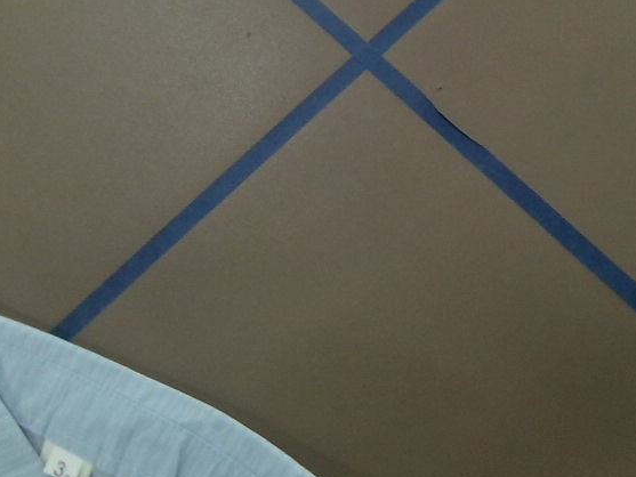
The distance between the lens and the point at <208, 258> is 24.5 centimeters.
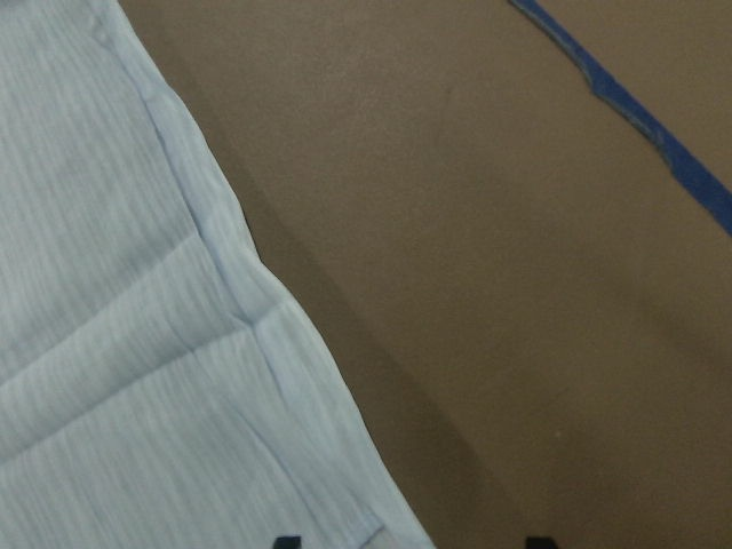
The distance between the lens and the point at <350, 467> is 17.0 centimeters.
